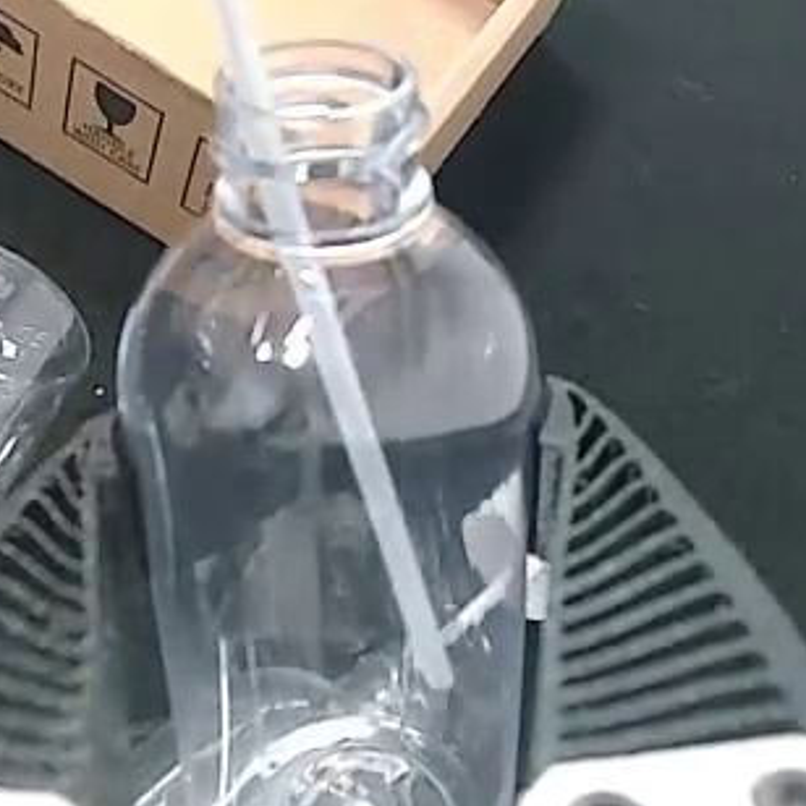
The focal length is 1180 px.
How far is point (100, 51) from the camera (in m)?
0.24
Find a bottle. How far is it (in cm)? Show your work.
Position in the image: (328, 760)
Opposite edges: (132, 459), (532, 459)
Size in the image = 532 - 132 = 400 px
Actual size ≈ 3.7 cm
Distance from the camera = focal length * actual size / size in the image = 1180 * 3.7 / 400 = 10.9 cm
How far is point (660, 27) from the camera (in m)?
0.36
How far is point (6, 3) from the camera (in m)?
0.24
